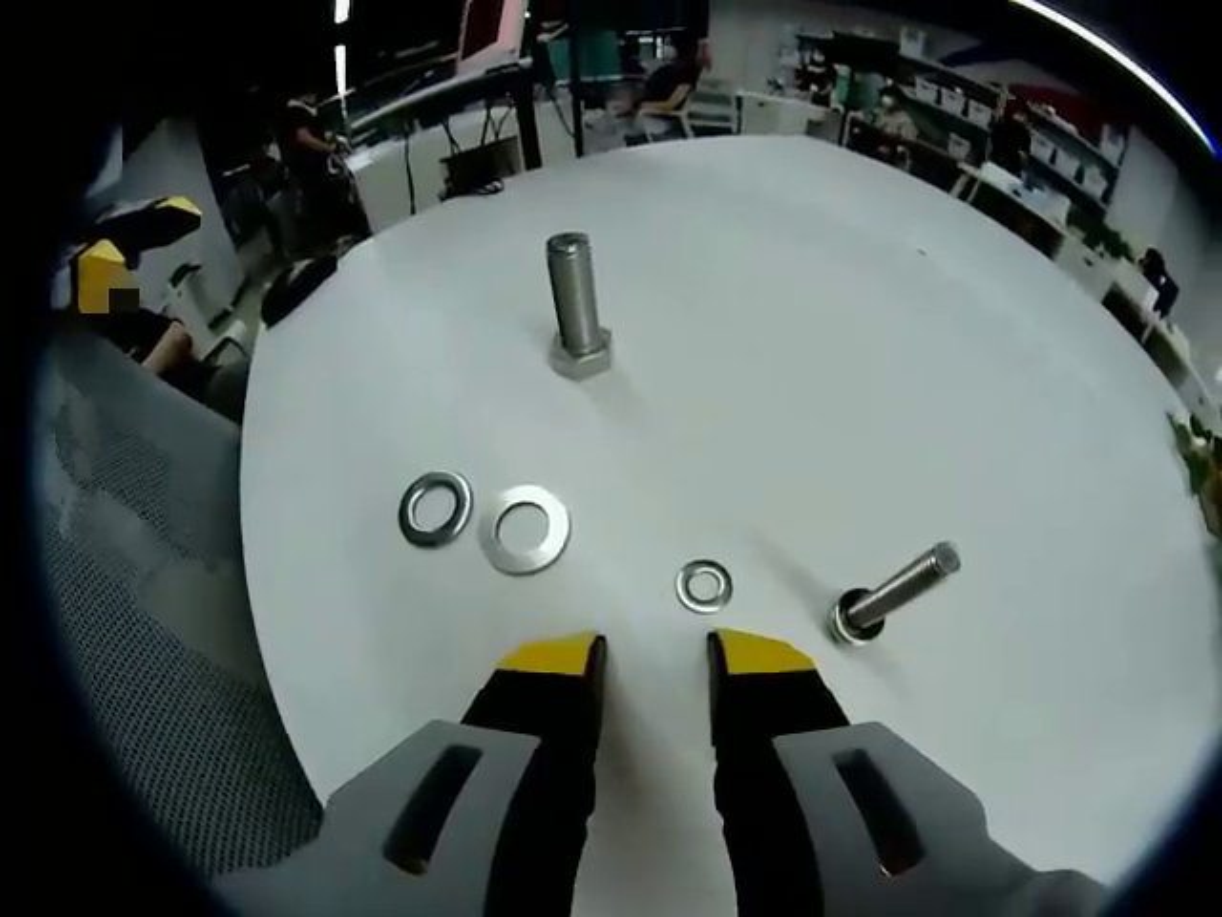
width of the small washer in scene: 2 centimetres
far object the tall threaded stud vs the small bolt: The tall threaded stud
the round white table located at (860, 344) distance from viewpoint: 21 centimetres
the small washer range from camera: 14 centimetres
